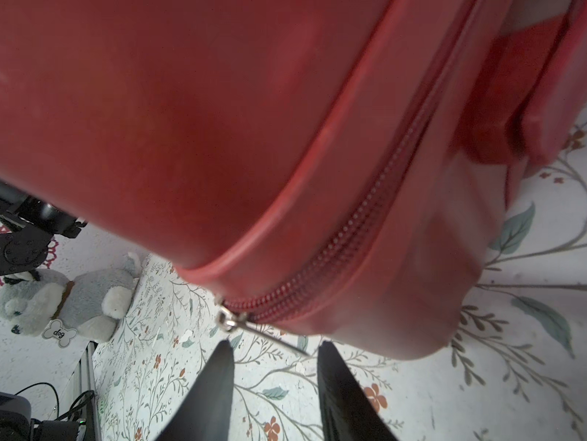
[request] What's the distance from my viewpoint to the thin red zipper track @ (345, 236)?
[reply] Around 0.061 metres.
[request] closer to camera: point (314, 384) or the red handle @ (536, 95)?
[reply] The red handle @ (536, 95).
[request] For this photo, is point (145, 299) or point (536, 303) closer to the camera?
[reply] Point (536, 303).
